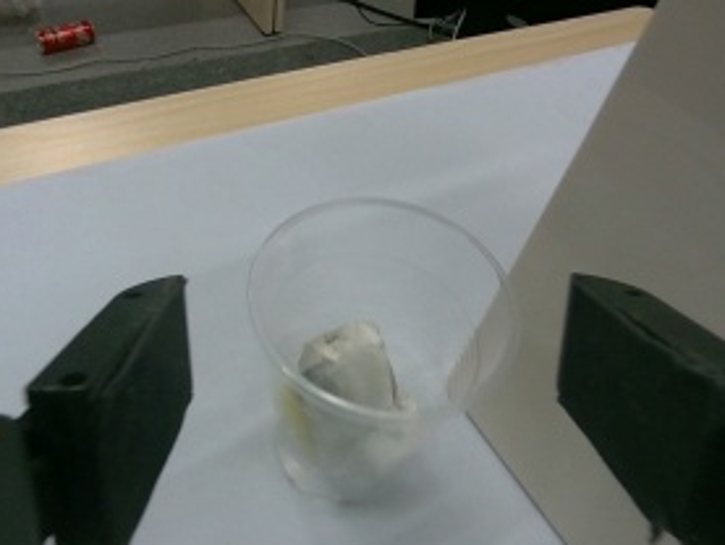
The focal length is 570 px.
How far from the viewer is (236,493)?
7.88 inches

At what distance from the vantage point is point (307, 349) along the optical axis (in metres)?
0.20

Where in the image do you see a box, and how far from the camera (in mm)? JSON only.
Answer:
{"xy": [721, 179], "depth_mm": 125}

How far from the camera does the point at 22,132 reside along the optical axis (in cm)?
32.3

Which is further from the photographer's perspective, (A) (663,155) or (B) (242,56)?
(B) (242,56)

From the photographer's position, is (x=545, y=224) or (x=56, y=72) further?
(x=56, y=72)

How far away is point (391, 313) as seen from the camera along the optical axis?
0.19 metres

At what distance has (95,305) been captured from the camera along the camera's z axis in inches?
9.39

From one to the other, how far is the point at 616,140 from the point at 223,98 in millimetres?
287

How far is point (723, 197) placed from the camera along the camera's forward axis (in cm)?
12.6

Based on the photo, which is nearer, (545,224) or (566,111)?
(545,224)

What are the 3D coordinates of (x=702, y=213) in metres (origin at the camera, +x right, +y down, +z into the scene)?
(0.076, -0.013, 0.130)

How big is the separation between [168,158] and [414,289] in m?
0.19

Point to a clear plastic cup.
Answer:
[378,341]

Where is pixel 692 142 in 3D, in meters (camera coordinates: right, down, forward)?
(0.072, -0.028, 0.128)

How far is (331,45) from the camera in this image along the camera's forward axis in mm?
1654

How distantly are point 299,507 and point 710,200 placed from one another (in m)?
0.16

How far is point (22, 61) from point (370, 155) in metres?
1.46

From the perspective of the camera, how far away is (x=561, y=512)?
0.671 feet
